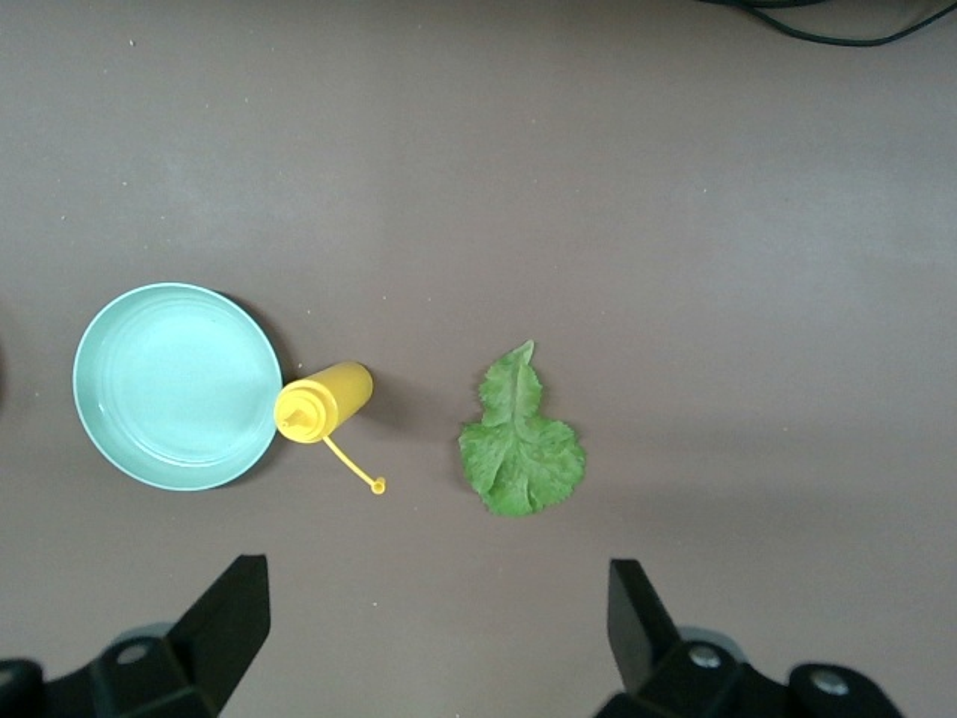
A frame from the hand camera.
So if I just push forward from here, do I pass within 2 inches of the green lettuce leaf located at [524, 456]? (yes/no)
No
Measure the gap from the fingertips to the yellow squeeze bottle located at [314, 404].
roughly 273 millimetres
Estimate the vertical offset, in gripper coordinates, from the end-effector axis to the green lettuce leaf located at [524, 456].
78 millimetres down
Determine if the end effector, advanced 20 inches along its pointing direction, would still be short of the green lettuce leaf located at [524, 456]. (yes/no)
No
